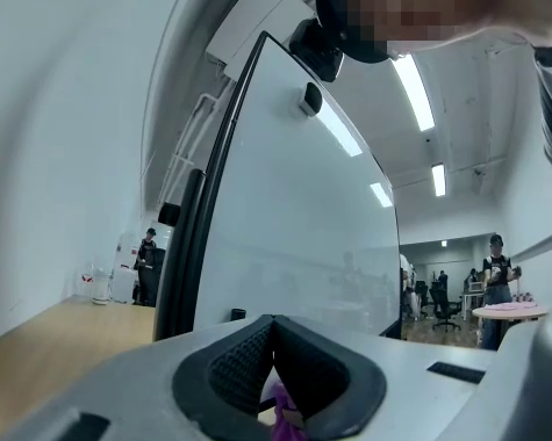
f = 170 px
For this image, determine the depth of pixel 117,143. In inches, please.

Maybe 32.6 in.

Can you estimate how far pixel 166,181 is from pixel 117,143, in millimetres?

It comes to 3297 mm.

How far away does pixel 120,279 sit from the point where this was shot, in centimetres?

It's roughly 178.8 cm from the lens.

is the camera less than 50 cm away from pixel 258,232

Yes

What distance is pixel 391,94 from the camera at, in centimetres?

Roughly 185.3 cm.

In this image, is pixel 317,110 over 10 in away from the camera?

Yes

